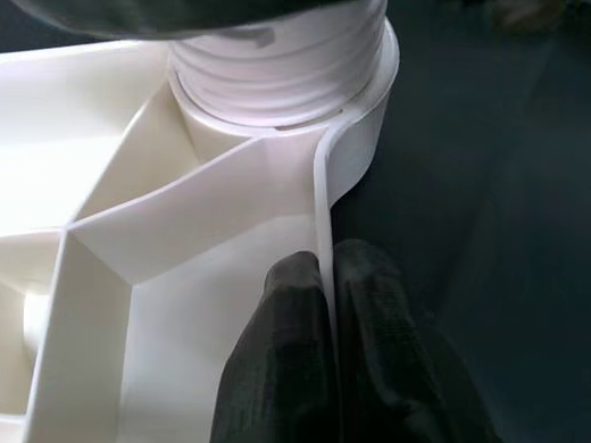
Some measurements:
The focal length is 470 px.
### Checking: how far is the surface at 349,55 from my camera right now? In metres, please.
0.100m

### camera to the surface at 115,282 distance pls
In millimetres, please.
131mm

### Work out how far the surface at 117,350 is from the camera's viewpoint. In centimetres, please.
12.7cm

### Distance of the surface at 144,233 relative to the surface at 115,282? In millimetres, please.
19mm

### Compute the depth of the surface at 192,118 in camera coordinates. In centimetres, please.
12.0cm

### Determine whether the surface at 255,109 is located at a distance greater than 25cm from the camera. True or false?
false

